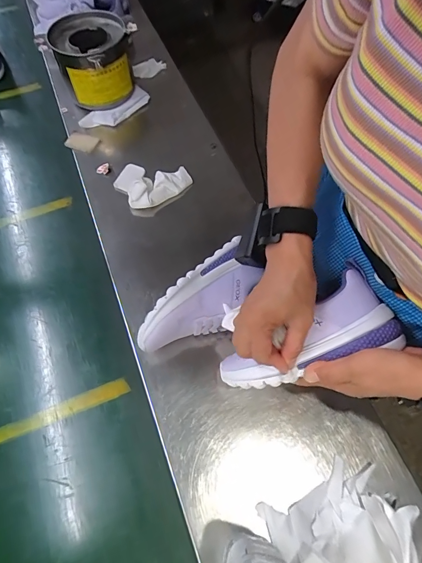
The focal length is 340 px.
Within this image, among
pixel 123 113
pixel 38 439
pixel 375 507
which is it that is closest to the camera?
pixel 375 507

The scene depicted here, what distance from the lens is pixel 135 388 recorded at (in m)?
0.474

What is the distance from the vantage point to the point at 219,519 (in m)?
0.391

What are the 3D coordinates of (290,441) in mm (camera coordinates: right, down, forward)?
(99, 201, 436)

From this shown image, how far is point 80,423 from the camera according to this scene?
17.73 inches

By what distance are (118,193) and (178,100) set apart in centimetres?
25.3

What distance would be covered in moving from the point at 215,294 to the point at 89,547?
0.331 m

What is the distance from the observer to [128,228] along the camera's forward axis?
1.854 ft

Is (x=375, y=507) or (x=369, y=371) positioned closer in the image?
(x=369, y=371)

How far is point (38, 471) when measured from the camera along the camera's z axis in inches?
16.84

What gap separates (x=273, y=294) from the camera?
32.0 cm

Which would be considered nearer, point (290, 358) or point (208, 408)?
point (290, 358)

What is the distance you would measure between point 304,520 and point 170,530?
0.158 metres

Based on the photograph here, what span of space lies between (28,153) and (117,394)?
19.91 inches

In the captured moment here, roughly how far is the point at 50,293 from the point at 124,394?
20.1 centimetres

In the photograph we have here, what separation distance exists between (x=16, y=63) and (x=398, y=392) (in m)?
0.964

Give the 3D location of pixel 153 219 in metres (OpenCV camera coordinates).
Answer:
(-0.101, -0.108, 0.584)

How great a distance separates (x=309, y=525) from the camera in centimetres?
38.8

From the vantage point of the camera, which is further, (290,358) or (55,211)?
(55,211)

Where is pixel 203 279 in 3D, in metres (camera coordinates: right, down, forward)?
(-0.011, -0.002, 0.433)

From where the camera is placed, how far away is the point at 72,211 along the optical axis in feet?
2.050

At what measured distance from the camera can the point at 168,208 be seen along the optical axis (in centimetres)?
59.0

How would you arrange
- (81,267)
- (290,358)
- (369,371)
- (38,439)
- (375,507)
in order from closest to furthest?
(369,371), (290,358), (375,507), (38,439), (81,267)
